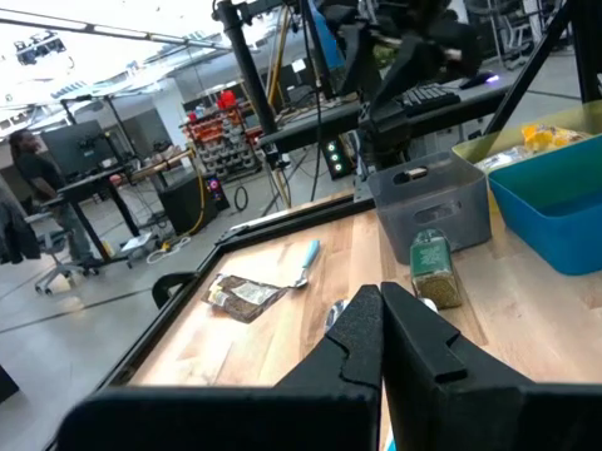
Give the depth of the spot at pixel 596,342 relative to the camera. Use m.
0.28 metres
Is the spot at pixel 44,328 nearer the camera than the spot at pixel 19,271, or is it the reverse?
the spot at pixel 44,328
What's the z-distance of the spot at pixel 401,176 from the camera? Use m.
0.68 metres
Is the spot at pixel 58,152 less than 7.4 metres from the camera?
yep
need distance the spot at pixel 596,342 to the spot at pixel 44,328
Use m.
4.07 metres
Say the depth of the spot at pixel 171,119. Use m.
5.24 metres
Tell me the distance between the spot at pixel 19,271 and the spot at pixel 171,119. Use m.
2.81 metres
